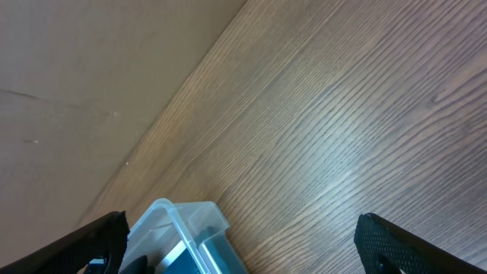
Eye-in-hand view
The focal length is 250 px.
The container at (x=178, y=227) lies at roughly 0.368m from the camera.
To point right at the container, I need to shift 0.095m to the left and 0.207m down.
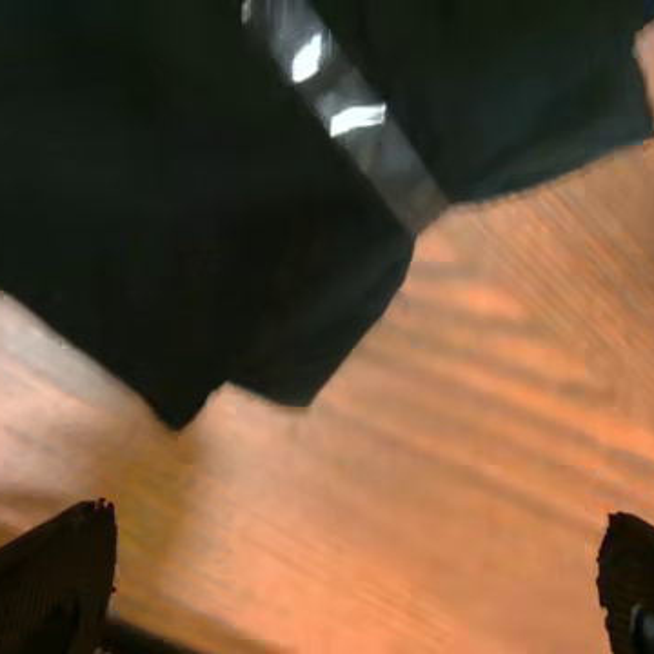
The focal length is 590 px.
The black garment at (x=100, y=162) lies at roughly 0.165m from the camera.
To point right at the black garment at (x=100, y=162), I need to shift 0.071m to the left and 0.041m up.
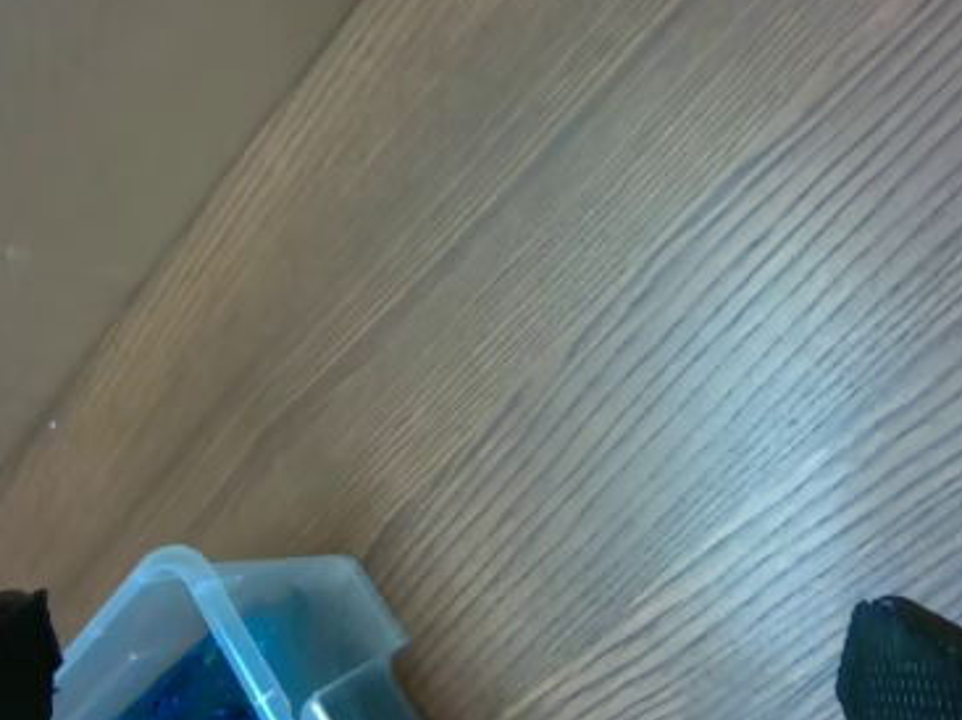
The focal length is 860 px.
The container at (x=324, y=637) lies at roughly 0.443m from the camera.
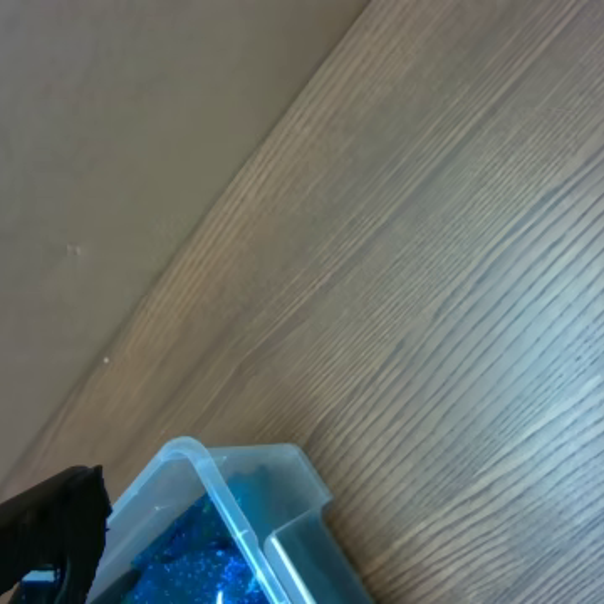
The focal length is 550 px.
The container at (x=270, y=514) lies at roughly 0.415m from the camera.
